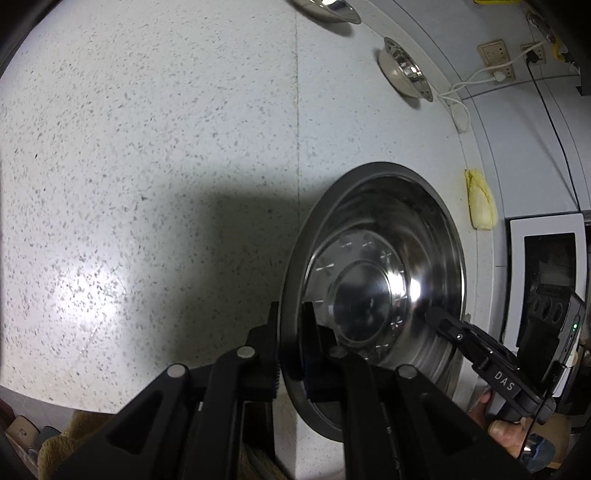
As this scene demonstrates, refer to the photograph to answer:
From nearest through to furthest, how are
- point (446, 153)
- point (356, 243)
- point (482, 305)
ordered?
1. point (356, 243)
2. point (446, 153)
3. point (482, 305)

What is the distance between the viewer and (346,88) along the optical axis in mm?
191

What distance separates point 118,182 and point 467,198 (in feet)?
1.915

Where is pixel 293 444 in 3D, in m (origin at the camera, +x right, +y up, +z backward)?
(0.001, -0.168, -0.143)

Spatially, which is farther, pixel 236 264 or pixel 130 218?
pixel 236 264

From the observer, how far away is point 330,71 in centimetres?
18.0

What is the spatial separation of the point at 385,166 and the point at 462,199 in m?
0.404

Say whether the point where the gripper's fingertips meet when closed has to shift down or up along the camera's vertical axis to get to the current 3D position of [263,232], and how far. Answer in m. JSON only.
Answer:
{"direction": "up", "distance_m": 0.045}

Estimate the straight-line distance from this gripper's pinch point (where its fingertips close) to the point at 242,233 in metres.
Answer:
0.053

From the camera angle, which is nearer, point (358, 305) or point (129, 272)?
point (129, 272)

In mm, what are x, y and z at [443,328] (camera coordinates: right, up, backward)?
(119, -62, -142)

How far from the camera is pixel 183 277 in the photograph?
0.369ft

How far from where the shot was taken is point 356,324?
0.152m

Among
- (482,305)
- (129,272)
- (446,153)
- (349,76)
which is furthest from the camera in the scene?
(482,305)

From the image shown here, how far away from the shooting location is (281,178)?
147mm

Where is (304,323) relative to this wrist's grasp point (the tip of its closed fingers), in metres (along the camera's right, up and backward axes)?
(0.005, 0.005, 0.041)

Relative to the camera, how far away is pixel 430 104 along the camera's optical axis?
0.339m

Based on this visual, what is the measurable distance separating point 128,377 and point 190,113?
16.2cm

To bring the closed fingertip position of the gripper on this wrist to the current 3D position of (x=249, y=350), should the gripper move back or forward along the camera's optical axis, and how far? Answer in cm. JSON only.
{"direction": "back", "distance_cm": 5.7}

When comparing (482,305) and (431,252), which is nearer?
(431,252)

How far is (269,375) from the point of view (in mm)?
66

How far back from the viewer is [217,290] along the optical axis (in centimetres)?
12.2

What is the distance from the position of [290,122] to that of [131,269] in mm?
145

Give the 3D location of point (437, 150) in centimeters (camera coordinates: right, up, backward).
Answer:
(25.2, 17.2, -31.0)

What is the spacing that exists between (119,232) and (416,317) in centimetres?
22.1

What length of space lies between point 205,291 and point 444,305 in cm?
18.5

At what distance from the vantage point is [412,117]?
267mm
